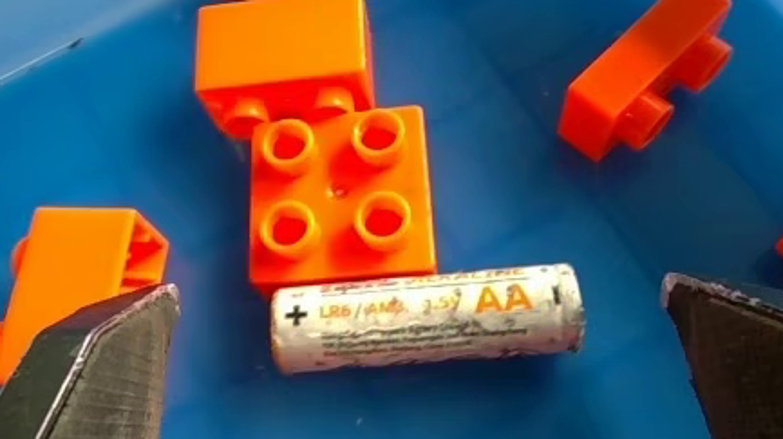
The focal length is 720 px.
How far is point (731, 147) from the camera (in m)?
0.121
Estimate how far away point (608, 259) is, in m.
0.118
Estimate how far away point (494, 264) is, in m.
0.121
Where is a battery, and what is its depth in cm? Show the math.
Location: (514, 311)
Edge pixels: (272, 333), (580, 306)
Size in pixels = √((580 − 272)² + (333 − 306)²) = 309 px
Physical size ≈ 4.6 cm
Distance from the camera = focal length × physical size / size in pixels = 720 × 4.6 / 309 = 10.7 cm
